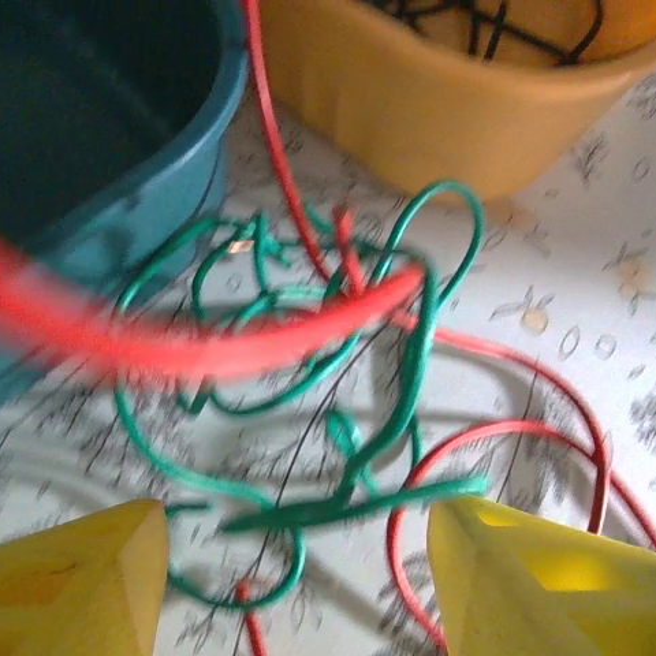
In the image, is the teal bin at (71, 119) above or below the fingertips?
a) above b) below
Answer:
a
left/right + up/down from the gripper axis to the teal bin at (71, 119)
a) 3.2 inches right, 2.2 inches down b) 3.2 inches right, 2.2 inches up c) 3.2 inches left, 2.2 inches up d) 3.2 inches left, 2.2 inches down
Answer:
c
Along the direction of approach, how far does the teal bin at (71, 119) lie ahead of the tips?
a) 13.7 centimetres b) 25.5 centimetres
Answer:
a
